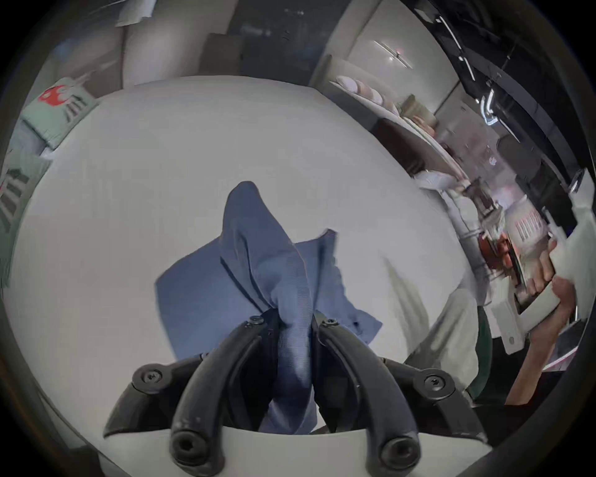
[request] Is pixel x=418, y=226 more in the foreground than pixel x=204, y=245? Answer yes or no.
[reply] No
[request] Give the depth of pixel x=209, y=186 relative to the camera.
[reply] 27.0 centimetres
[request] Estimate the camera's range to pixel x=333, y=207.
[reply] 34.6 centimetres
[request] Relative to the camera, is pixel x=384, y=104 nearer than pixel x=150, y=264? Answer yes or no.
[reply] No
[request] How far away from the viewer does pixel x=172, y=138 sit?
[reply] 30.2 centimetres
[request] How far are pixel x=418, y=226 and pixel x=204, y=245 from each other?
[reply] 54.0 centimetres
